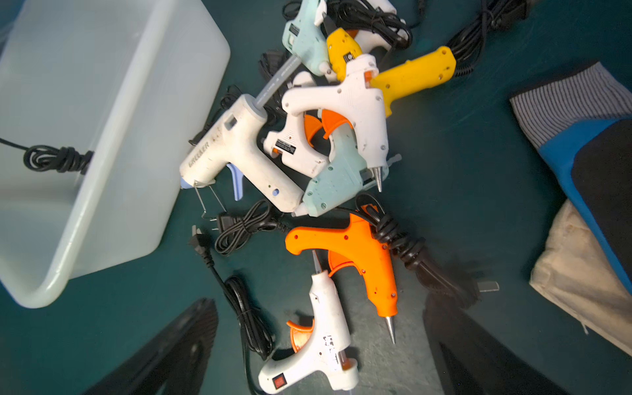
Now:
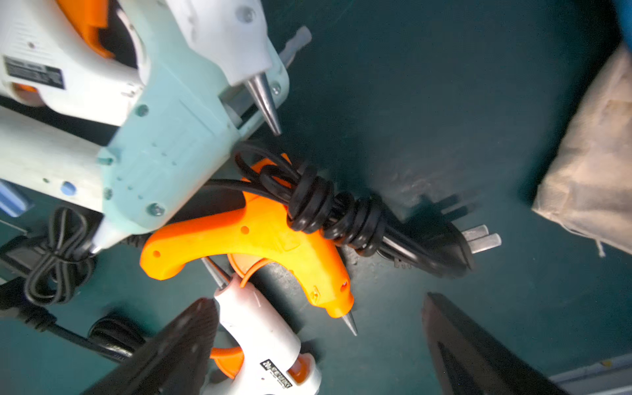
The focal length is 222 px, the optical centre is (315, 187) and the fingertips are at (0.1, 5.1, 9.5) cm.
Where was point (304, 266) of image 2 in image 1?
[373, 270]
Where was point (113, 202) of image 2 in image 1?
[311, 197]
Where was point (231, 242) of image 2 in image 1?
[335, 243]
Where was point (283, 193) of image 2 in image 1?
[379, 216]
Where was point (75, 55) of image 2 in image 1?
[304, 144]
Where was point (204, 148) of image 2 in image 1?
[348, 188]
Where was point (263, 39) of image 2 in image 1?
[387, 156]
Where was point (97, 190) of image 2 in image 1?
[287, 196]
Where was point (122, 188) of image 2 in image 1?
[315, 193]
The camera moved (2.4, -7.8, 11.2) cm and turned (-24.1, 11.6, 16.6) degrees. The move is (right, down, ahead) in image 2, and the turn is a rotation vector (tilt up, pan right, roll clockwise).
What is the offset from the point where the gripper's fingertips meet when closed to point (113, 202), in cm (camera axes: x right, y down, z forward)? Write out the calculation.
In image 1: (311, 197)
Lens distortion: small
Corrected for the turn = (311, 197) rotated by (24.1, -11.6, -16.6) degrees = (252, 107)
Shift in x = 252 - 113 = 139 px
Pixels from centre = 252 - 315 = -63 px
Depth = (focal length * move right - pixels from centre * move ahead) / shift = (222 * 2.4 - (-63) * 11.2) / 139 = (532.8 - (-705.6)) / 139 = 1238.4 / 139 = 8.9 cm
Right of the camera = (x - centre x) * depth / focal length = (113 - 315) * 8.9 / 222 = -8.1 cm
Down from the camera = (y - centre y) * depth / focal length = (202 - 187) * 8.9 / 222 = 0.6 cm
Offset = (right, down, depth) - fingertips = (-8.1, 0.6, 8.9) - (0.1, 5.1, 9.5) = (-8.2, -4.5, -0.6) cm
Between the fingers? no
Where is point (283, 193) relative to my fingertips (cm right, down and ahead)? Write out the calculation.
In image 1: (379, 216)
Lens distortion: small
Corrected for the turn = (379, 216) rotated by (24.1, -11.6, -16.6) degrees = (326, 109)
Shift in y = 109 - 193 = -84 px
Pixels from centre = 109 - 187 = -78 px
Depth = (focal length * move down - pixels from centre * move ahead) / shift = (222 * (-7.8) - (-78) * 11.2) / (-84) = (-1731.6 - (-873.6)) / (-84) = -858 / (-84) = 10.2 cm
Right of the camera = (x - centre x) * depth / focal length = (283 - 315) * 10.2 / 222 = -1.5 cm
Down from the camera = (y - centre y) * depth / focal length = (193 - 187) * 10.2 / 222 = 0.3 cm
Offset = (right, down, depth) - fingertips = (-1.5, 0.3, 10.2) - (0.1, 5.1, 9.5) = (-1.6, -4.8, 0.7) cm
Between the fingers? no
